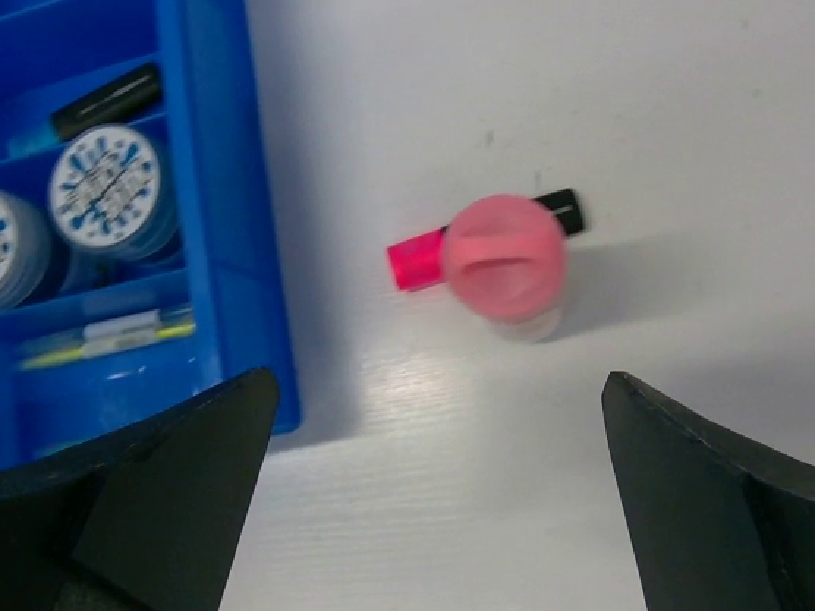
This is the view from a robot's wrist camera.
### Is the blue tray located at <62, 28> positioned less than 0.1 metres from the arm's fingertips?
No

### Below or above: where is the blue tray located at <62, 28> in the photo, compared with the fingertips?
Above

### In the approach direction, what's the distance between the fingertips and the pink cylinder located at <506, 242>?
0.052 metres

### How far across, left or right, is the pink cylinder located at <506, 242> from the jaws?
Right: 0.021 metres

